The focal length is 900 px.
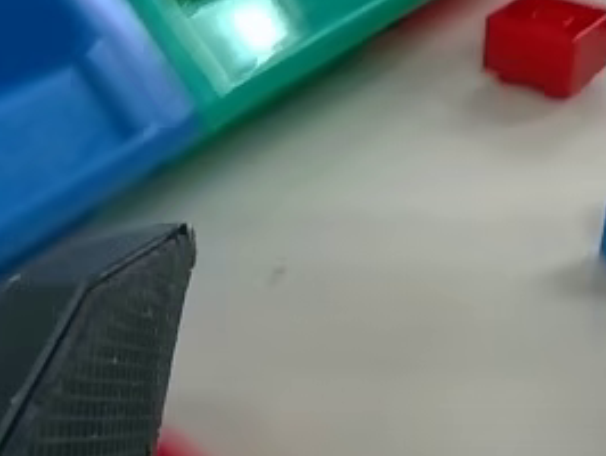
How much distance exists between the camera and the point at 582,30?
274mm

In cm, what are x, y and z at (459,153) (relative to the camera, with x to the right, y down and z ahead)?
(4.3, -2.1, 24.4)

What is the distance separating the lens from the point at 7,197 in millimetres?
169

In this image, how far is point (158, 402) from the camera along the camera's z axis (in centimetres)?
9.4

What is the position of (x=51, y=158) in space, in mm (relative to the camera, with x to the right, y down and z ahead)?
(-47, -13, 177)

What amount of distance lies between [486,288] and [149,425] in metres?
0.12

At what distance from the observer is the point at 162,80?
0.20m

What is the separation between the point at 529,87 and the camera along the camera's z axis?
276 millimetres

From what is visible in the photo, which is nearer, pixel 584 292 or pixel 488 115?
pixel 584 292

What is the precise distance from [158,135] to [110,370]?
0.398ft

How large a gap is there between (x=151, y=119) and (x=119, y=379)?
0.392ft

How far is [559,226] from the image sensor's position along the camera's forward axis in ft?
0.70

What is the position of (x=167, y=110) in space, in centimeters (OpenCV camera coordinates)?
(-2.9, -2.5, 19.8)

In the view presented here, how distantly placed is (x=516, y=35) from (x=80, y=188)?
150 mm

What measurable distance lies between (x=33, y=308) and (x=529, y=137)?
0.20 meters

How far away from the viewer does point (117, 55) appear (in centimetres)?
19.6

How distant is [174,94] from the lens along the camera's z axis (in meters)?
0.20

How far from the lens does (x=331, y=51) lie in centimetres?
24.4
